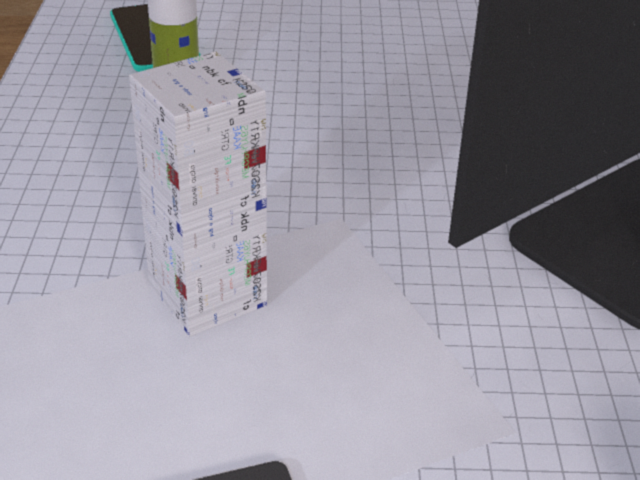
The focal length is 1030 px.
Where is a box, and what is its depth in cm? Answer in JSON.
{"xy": [202, 188], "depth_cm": 72.6}
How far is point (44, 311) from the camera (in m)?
0.82
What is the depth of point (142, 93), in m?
0.71
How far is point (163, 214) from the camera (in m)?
0.76
